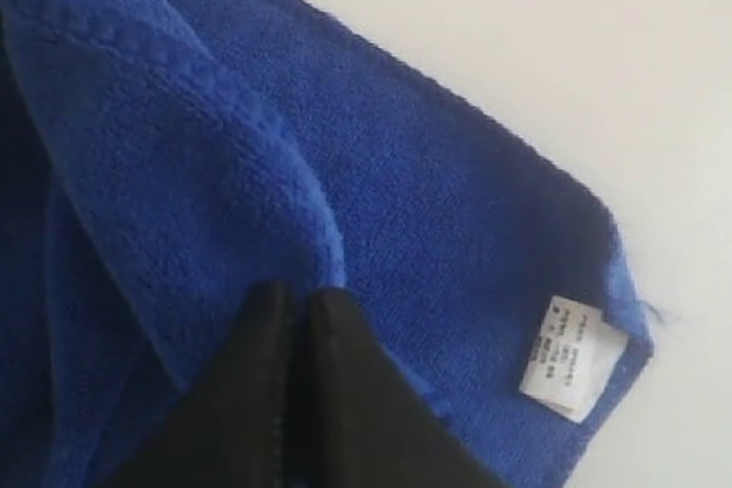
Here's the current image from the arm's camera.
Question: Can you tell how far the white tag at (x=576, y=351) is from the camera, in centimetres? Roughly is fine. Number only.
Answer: 20

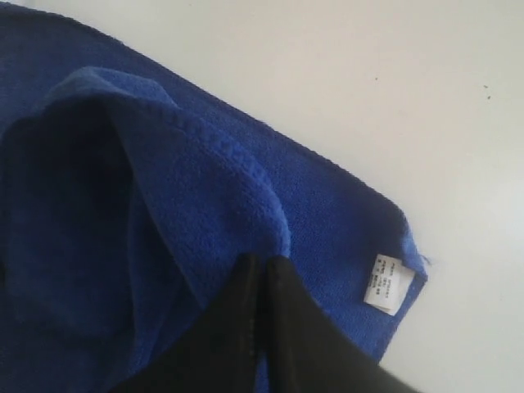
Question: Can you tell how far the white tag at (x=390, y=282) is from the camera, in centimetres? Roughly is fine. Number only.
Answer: 20

